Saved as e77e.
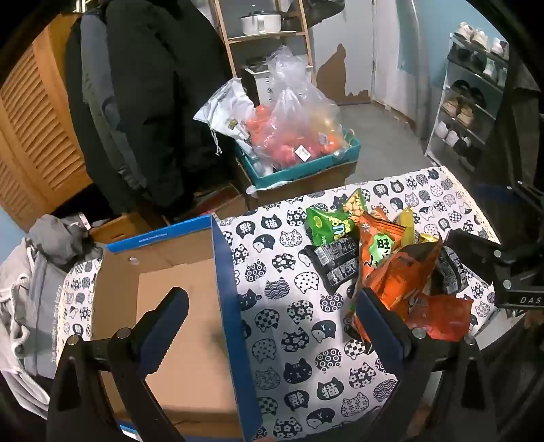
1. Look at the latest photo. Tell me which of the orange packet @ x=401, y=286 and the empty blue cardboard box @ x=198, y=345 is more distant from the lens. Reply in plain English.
My answer is the empty blue cardboard box.
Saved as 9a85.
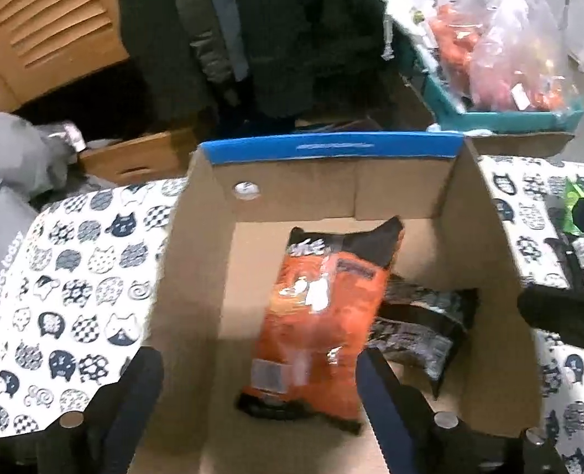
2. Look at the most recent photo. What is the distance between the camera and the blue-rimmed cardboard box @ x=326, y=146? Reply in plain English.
The camera is 27.0 cm from the blue-rimmed cardboard box @ x=326, y=146.
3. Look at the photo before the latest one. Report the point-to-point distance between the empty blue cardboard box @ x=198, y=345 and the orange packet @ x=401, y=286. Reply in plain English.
I get 31.1 cm.
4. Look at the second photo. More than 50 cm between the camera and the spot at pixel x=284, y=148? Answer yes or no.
no
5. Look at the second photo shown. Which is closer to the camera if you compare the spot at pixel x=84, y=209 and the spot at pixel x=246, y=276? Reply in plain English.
Looks like the spot at pixel x=246, y=276.
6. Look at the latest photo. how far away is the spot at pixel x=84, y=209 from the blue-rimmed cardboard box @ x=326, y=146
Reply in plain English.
Just about 33.0 cm.
